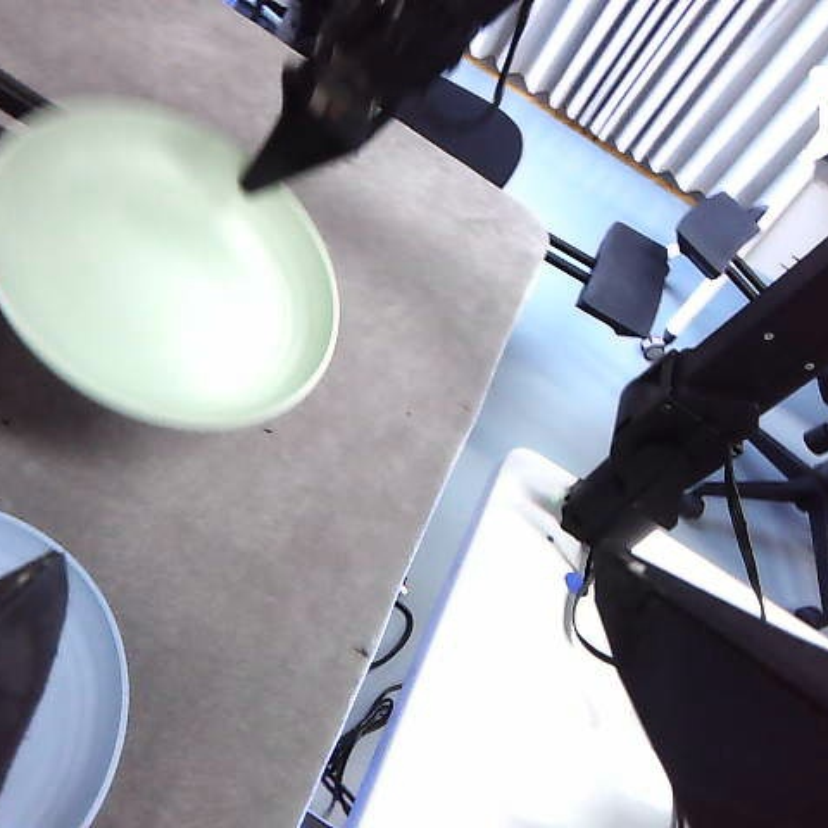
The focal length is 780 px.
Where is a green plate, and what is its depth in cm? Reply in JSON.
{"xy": [171, 292], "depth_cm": 45.7}
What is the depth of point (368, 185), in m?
0.79
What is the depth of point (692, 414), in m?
0.49
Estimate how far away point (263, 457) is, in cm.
51.5
